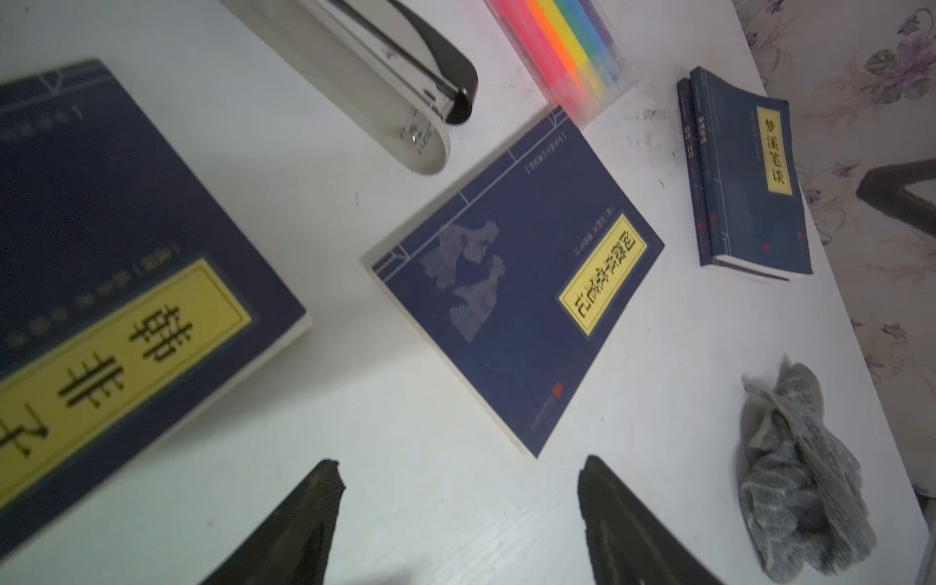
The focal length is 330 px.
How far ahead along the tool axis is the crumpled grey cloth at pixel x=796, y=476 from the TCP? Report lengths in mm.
100 millimetres
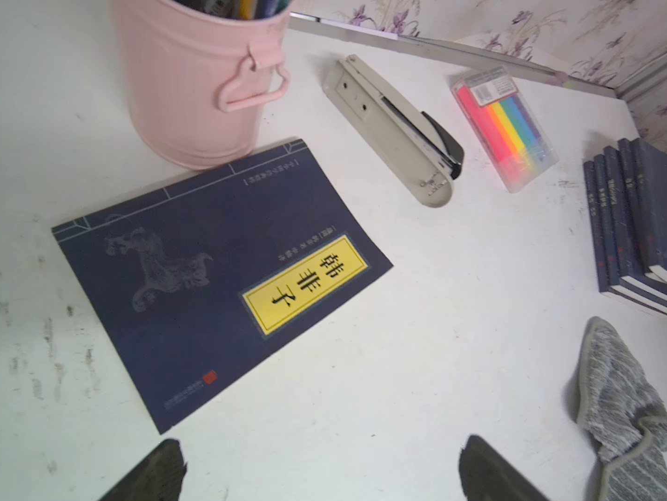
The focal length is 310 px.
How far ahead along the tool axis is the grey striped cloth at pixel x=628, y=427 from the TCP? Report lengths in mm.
147 millimetres
